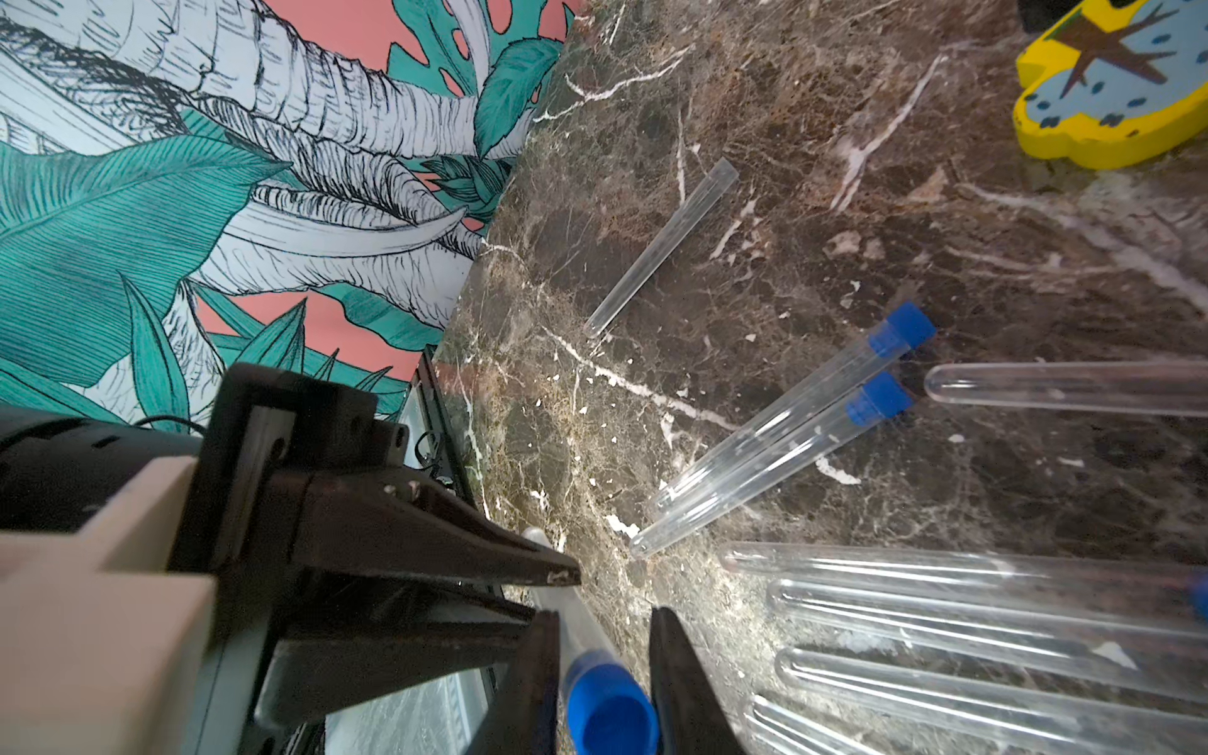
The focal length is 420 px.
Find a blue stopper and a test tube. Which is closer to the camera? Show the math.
Blue stopper: pixel (883, 399), depth ≈ 16.5 cm
Test tube: pixel (1092, 386), depth ≈ 13.1 cm
Compare the depths: 13.1 < 16.5
Closer to the camera: test tube
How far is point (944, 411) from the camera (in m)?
0.161
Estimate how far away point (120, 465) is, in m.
0.118
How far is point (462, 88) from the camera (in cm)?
55.2
